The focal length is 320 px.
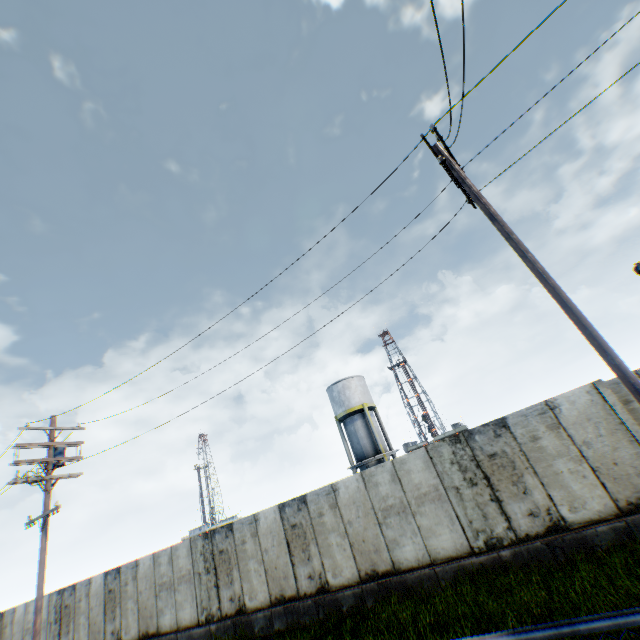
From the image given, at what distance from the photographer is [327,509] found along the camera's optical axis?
11219 millimetres

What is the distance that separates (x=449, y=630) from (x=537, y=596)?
1.95m

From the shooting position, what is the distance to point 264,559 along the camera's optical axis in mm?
11844

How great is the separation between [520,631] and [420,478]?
8.91 m

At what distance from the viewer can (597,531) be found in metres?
7.80

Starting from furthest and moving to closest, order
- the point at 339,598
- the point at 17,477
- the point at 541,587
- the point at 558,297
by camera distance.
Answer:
the point at 17,477 > the point at 339,598 > the point at 541,587 > the point at 558,297

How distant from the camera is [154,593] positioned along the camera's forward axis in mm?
13867

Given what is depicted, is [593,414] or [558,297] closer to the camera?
[558,297]

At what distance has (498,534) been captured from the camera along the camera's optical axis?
874 cm

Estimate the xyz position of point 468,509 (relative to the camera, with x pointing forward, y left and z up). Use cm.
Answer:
(923, -428, -546)

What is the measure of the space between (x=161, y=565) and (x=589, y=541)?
52.2ft

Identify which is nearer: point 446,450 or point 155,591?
point 446,450

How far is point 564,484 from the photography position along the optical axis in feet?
27.5

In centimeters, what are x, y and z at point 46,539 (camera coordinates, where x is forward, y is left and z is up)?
(1162, 993, -797)

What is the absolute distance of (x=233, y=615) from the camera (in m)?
11.8

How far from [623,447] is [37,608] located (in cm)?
1836

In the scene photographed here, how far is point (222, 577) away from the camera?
40.9ft

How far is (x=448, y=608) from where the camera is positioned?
764 cm

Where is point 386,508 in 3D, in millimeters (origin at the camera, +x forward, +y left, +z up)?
(10297, -2140, -6066)

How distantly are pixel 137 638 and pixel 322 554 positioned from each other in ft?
32.9

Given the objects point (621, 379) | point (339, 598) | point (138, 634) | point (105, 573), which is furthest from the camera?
point (105, 573)

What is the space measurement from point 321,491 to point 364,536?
198cm

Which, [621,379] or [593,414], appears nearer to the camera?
[621,379]
